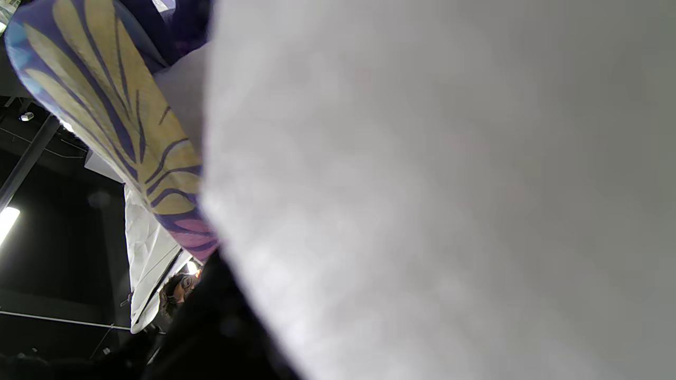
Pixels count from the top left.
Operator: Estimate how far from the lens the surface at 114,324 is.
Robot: 2.82m
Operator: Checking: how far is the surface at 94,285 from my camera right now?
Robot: 3.06m
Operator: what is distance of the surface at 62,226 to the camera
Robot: 3.44m
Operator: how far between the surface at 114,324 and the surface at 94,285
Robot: 0.56m
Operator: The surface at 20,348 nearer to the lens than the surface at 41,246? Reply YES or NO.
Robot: YES
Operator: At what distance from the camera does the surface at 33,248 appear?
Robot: 3.02m
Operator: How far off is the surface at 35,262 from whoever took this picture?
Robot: 2.91m
